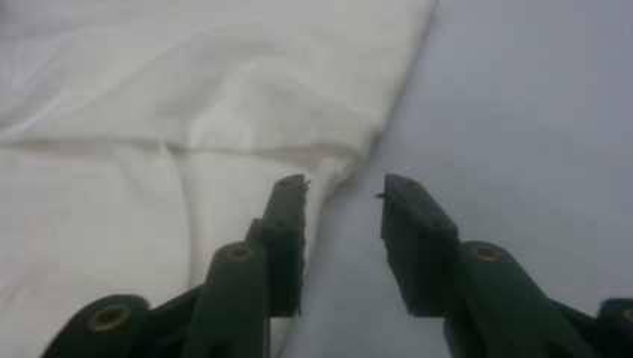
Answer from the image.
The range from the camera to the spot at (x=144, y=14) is 8.1 in.
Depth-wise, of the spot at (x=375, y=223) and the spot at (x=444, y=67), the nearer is the spot at (x=375, y=223).
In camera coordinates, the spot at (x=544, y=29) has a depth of 6.7 in.
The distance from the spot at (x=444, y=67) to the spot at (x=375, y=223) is 3.7 in.
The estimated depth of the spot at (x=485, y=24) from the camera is 7.1 in.
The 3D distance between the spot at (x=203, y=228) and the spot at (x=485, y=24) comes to 7.2 in.
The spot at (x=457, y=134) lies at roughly 6.2 in from the camera.
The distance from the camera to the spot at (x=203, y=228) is 5.4 in.
